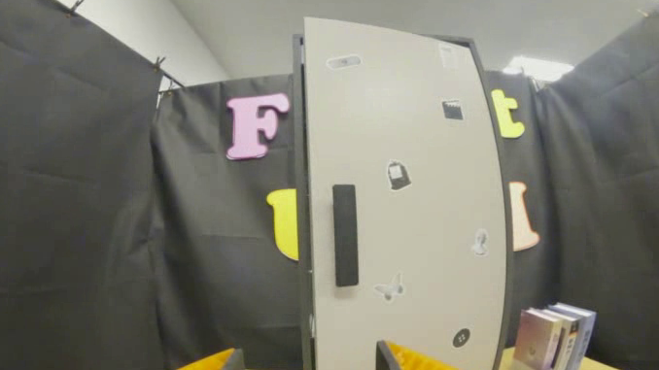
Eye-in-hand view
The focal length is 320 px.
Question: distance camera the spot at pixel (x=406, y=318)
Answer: Relative to the camera, the spot at pixel (x=406, y=318) sits at a depth of 0.51 metres.

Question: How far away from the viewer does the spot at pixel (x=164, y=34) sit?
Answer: The distance between the lens and the spot at pixel (x=164, y=34) is 2.03 metres.

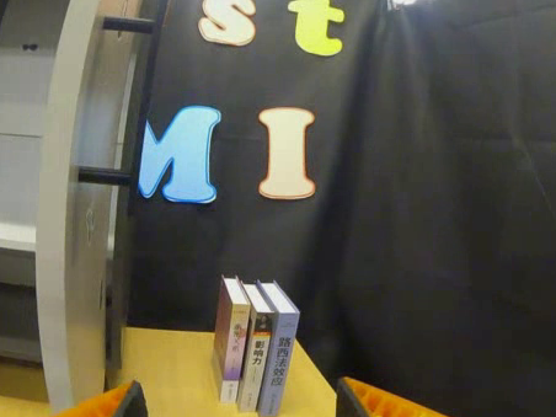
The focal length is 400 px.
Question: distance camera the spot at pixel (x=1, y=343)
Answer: Relative to the camera, the spot at pixel (x=1, y=343) sits at a depth of 0.47 metres.

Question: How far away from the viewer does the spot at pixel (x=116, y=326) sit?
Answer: The distance between the lens and the spot at pixel (x=116, y=326) is 0.54 metres.

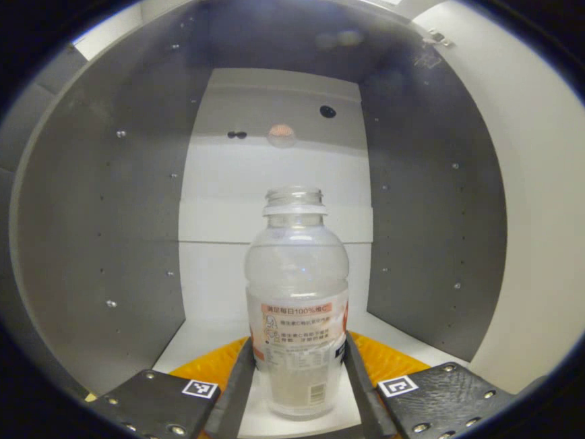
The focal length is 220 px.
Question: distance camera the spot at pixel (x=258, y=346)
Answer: Relative to the camera, the spot at pixel (x=258, y=346) sits at a depth of 0.10 metres.

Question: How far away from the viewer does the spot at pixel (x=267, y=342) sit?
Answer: The distance between the lens and the spot at pixel (x=267, y=342) is 0.10 metres.

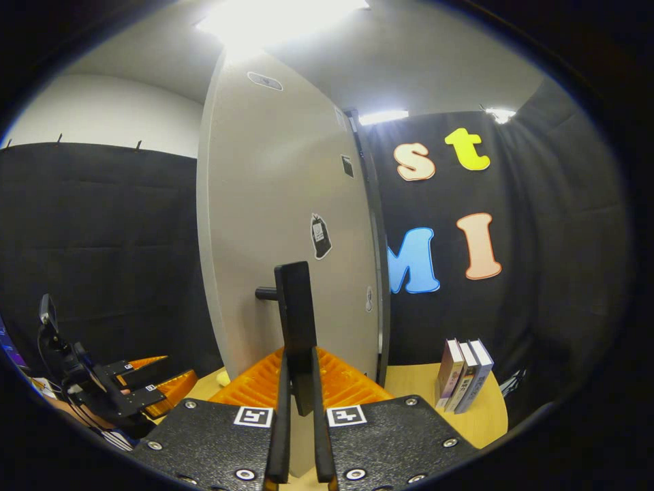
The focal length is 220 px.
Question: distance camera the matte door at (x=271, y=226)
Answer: Relative to the camera, the matte door at (x=271, y=226) sits at a depth of 0.17 metres.

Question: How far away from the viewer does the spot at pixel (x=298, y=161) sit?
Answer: The distance between the lens and the spot at pixel (x=298, y=161) is 0.21 metres.

